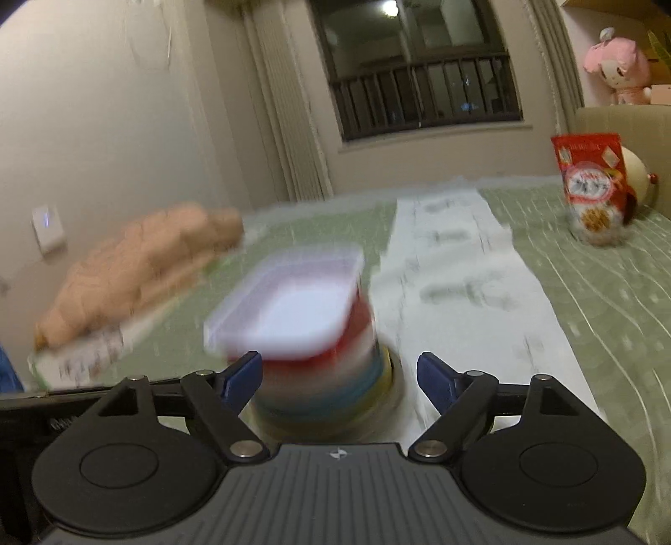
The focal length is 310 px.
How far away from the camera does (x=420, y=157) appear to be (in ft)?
6.86

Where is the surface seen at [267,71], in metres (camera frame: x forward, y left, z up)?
(2.004, 0.563, 1.662)

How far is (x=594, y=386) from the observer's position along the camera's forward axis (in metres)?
0.25

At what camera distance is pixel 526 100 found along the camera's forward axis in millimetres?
1598

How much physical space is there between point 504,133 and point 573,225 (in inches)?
64.83

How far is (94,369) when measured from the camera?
526 mm

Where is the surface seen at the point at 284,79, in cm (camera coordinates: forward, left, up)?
(201.5, 42.0, 156.7)

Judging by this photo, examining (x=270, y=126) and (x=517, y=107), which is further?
(x=270, y=126)

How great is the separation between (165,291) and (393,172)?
185.8cm

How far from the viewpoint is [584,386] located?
0.26 metres

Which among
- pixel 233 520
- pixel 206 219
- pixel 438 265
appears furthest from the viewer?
pixel 206 219

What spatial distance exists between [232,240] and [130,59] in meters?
1.32

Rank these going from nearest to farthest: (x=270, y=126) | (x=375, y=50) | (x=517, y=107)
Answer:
(x=517, y=107)
(x=375, y=50)
(x=270, y=126)

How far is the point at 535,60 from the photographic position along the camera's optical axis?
4.606 feet

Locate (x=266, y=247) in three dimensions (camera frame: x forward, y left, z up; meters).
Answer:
(1.015, 0.242, 0.121)

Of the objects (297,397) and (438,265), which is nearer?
(297,397)

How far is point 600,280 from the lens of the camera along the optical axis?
1.269 ft

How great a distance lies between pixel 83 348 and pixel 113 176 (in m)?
0.93

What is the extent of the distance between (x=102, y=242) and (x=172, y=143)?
70.5cm

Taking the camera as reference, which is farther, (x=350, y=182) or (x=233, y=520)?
(x=350, y=182)

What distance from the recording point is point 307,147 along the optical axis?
2239 mm

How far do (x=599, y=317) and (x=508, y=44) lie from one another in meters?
2.19

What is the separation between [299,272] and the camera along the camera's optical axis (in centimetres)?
35.8
